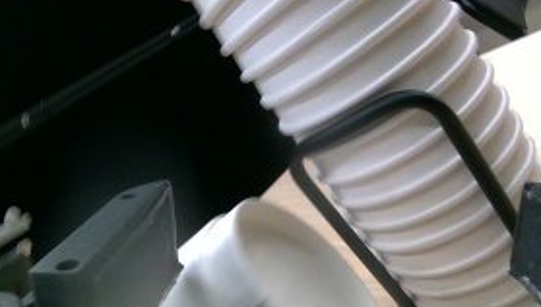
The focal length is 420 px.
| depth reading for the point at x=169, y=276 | 0.096 metres |
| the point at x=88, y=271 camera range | 0.066 metres |
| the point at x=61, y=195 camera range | 1.160 metres |
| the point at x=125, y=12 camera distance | 1.317 metres |
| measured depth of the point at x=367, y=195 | 0.161 metres |
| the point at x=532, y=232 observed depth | 0.083 metres |
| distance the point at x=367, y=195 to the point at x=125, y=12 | 1.320 metres |
